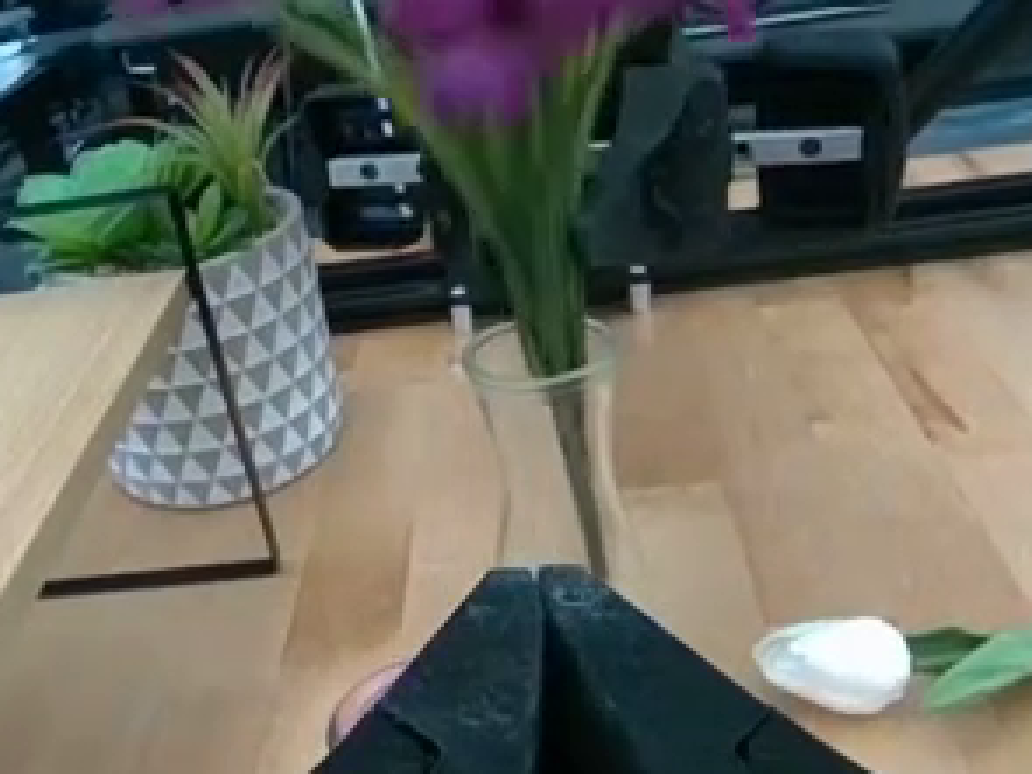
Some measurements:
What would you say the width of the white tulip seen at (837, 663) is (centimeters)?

Something like 2.9 cm.

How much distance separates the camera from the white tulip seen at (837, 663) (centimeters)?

Depth: 36.9 cm.

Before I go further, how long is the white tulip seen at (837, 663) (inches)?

It's about 1.9 in long.

